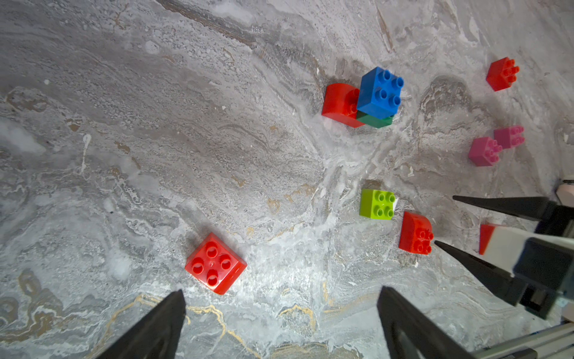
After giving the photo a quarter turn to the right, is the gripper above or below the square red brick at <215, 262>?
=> Below
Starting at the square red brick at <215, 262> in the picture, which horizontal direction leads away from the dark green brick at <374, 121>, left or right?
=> Left
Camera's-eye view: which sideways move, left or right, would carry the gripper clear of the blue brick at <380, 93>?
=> Left
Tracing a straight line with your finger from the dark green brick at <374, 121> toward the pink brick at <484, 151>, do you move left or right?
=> Right
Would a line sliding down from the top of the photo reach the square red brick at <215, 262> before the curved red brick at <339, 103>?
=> No
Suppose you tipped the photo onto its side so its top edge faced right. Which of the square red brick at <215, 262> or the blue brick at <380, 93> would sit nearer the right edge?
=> The blue brick
